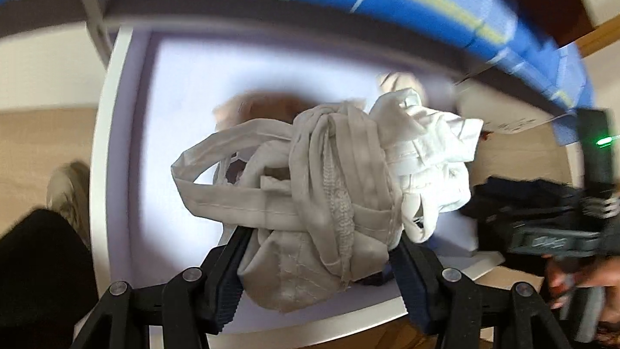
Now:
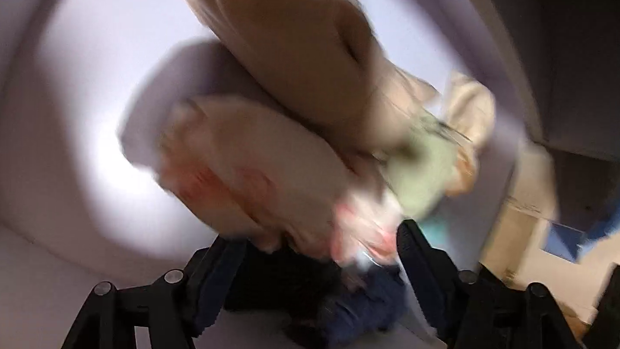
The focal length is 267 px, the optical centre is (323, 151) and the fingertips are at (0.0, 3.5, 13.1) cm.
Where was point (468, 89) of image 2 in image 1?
[392, 81]
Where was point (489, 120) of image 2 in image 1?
[416, 89]
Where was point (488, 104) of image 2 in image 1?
[410, 80]
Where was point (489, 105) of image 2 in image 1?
[410, 81]
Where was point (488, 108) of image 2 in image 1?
[411, 83]
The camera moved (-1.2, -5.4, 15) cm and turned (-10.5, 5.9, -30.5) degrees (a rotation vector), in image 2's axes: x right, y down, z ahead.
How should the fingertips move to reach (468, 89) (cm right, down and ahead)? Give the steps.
Same point in image 1: (392, 81)
Lens distortion: too large to triangulate
Estimated depth ≈ 24.4 cm
Right of the camera ≈ 15.1 cm
Down from the camera ≈ -6.4 cm
From the fingertips = (right, down, depth) - fingertips = (15.1, -6.4, 24.4) - (0.0, 3.5, 13.1) = (15.1, -9.9, 11.3) cm
Would closing now pinch that exact spot? no
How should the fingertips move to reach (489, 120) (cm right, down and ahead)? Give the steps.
Same point in image 1: (416, 89)
Lens distortion: too large to triangulate
Estimated depth ≈ 24.7 cm
Right of the camera ≈ 18.0 cm
Down from the camera ≈ -3.4 cm
From the fingertips = (right, down, depth) - fingertips = (18.0, -3.4, 24.7) - (0.0, 3.5, 13.1) = (18.0, -6.9, 11.6) cm
Would closing now pinch that exact spot? no
